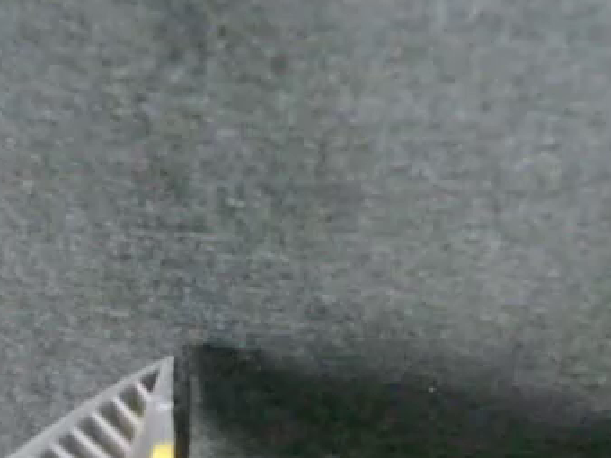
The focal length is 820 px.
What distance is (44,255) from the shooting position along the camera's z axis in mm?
161

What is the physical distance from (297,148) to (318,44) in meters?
0.016

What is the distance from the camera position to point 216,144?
0.457ft

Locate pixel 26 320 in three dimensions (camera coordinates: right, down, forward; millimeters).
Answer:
(-60, 20, 171)

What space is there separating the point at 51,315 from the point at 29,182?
32 mm

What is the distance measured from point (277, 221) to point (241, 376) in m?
0.033

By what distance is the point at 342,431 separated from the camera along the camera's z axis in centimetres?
15.1

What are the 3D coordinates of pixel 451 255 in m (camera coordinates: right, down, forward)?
(0.023, 0.004, 0.134)

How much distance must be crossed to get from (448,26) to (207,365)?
7.6 centimetres

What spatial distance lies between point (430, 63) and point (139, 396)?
0.064 metres

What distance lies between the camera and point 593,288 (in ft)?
0.417

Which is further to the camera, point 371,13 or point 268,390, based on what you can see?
point 268,390

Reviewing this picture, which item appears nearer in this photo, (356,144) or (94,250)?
(356,144)

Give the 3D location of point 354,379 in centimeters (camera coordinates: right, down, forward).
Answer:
(0.9, 2.7, 14.6)

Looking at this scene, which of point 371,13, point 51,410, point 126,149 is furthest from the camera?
point 51,410

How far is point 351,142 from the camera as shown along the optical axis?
12.9 centimetres

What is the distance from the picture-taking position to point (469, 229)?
0.131m

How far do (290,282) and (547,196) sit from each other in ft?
0.148

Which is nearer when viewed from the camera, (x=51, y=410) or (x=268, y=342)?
(x=268, y=342)

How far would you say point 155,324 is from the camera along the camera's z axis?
0.159m

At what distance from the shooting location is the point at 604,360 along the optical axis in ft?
0.434

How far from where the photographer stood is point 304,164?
13.2cm

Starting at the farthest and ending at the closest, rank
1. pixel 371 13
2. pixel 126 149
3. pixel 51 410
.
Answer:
pixel 51 410, pixel 126 149, pixel 371 13
